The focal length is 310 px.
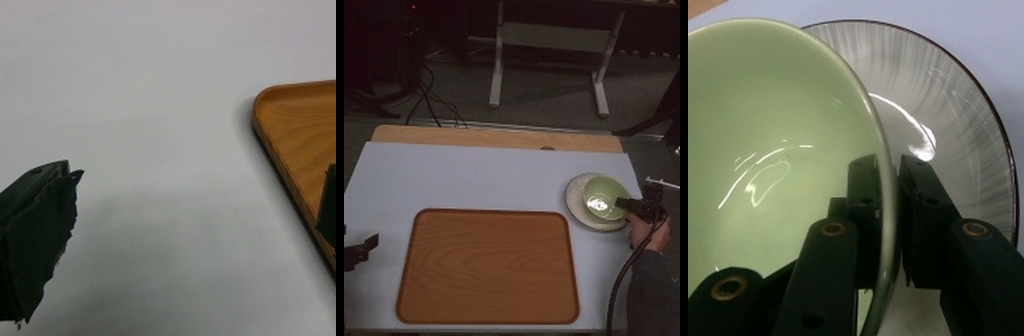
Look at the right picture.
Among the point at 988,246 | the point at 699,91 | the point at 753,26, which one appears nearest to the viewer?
the point at 988,246

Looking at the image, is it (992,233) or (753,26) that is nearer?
(992,233)

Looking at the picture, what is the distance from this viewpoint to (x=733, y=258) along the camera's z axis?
169 mm

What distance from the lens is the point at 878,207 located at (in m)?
0.078

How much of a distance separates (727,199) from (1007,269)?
15.9 cm

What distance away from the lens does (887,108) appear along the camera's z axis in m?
0.151

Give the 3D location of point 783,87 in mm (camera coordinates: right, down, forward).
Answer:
(-35, -39, 146)

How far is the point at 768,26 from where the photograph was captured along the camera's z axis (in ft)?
0.344

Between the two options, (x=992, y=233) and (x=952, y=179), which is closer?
(x=992, y=233)

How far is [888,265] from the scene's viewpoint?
73 millimetres

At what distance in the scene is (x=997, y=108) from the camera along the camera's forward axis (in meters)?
0.138

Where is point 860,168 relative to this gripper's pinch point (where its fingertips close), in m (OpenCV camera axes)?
(-0.008, -0.006, -0.016)

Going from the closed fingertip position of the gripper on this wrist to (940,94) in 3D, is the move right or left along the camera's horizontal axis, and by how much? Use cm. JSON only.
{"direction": "right", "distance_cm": 2.6}

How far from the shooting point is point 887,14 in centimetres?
18.4

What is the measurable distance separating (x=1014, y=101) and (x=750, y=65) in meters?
0.120

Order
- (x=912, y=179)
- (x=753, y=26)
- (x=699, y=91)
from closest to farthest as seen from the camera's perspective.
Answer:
(x=912, y=179) < (x=753, y=26) < (x=699, y=91)

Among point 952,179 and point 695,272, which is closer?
point 952,179

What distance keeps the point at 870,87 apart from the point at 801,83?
39 millimetres

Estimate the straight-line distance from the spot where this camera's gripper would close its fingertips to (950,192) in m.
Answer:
0.030

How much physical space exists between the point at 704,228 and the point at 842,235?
0.136m

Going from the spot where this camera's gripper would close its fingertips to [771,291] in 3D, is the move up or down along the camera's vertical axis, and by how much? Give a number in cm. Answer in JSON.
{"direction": "down", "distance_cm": 1.9}

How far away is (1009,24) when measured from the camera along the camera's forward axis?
5.88 inches

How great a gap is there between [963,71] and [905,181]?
2.08 inches

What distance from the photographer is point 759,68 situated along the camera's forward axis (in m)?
0.138

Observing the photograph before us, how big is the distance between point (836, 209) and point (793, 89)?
80mm

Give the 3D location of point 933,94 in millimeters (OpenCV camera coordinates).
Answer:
(33, -32, 131)

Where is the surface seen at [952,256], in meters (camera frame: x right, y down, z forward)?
(0.021, 0.020, 0.067)
